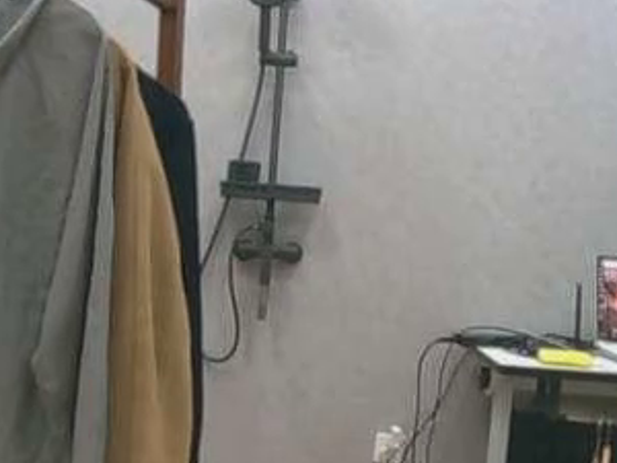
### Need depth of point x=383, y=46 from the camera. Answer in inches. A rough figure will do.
93

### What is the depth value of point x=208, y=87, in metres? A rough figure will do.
2.36

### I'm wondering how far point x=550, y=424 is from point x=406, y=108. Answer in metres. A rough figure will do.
0.96

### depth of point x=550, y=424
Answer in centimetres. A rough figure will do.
210

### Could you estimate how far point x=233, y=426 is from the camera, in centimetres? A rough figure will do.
236

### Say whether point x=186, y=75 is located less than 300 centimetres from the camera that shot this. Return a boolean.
True

